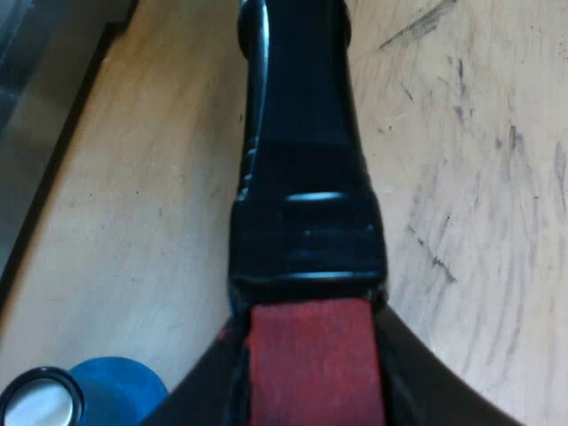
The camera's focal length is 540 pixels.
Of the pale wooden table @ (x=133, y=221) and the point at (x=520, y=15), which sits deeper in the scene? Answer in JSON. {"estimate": "point at (x=520, y=15)"}
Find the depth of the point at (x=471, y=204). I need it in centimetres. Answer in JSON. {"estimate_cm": 24.9}
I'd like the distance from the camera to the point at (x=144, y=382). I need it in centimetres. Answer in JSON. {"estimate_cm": 20.1}
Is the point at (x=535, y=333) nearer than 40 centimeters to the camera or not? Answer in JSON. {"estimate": true}
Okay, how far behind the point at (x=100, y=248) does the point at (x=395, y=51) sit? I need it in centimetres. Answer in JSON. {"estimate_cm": 4.7}
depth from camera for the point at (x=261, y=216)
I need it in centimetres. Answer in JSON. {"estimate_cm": 9.2}
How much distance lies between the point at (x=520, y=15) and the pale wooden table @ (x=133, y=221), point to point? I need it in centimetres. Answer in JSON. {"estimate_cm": 23.2}
